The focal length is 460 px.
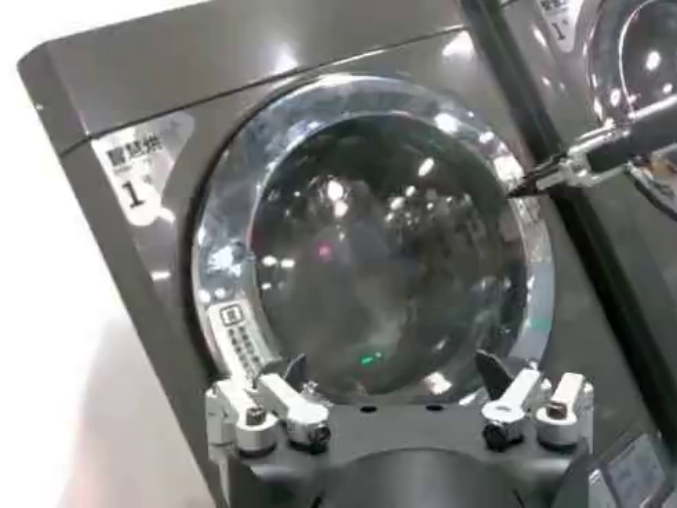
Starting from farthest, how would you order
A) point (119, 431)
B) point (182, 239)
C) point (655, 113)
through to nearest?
point (119, 431)
point (182, 239)
point (655, 113)

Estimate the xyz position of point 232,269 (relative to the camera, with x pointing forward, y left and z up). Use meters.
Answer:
(0.596, 0.135, -0.020)

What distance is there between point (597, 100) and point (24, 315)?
1.388 meters

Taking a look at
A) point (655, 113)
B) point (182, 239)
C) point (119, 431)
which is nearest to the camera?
point (655, 113)

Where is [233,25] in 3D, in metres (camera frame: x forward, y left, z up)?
(0.656, 0.146, 0.321)

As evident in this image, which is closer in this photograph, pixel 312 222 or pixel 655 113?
pixel 655 113

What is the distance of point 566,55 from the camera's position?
0.824 metres

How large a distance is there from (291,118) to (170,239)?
0.224 meters

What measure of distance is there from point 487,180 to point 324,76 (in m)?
0.290

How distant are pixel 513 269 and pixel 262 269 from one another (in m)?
0.387

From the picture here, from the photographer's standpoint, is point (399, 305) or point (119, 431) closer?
point (399, 305)

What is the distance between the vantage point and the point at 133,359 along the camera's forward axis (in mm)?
1243

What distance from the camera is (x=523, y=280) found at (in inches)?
27.22

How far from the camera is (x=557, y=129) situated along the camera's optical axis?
0.792 metres

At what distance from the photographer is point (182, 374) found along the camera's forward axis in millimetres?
577

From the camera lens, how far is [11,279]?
1.187m

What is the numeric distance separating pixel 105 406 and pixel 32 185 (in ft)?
1.965

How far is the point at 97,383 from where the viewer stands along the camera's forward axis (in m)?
1.208

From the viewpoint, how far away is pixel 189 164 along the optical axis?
60.7 cm

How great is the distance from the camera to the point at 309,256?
67.1 centimetres

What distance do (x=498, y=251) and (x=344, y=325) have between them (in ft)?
0.897

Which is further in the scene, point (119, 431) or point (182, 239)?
point (119, 431)

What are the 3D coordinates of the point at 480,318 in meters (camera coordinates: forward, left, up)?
(0.706, -0.226, -0.102)
